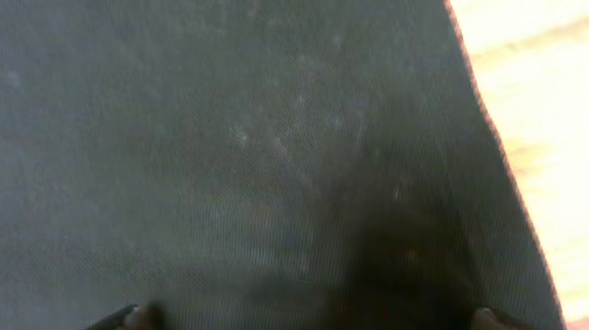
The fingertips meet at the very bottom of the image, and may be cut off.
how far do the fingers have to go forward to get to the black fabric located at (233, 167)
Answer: approximately 3 centimetres
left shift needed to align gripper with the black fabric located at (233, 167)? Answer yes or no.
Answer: yes
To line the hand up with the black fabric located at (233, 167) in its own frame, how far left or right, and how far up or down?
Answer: left by 2 centimetres, up by 3 centimetres
